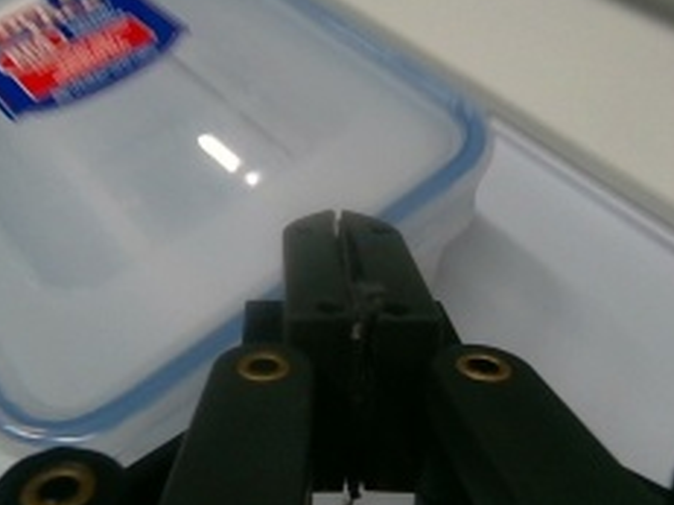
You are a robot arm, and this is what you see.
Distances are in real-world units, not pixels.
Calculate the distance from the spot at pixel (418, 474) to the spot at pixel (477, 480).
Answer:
Roughly 2.1 centimeters.
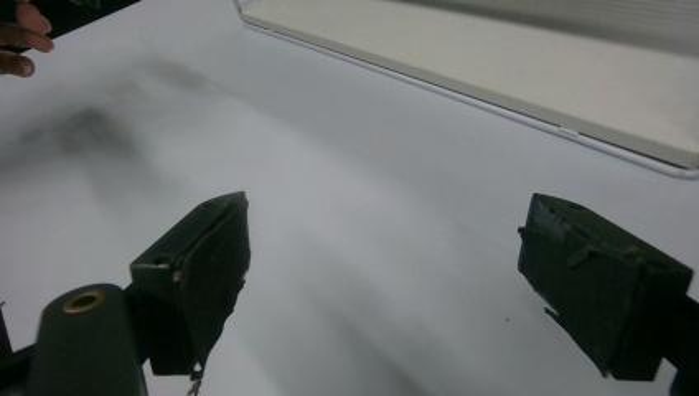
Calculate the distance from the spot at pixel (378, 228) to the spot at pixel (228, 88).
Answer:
Roughly 20.0 centimeters.
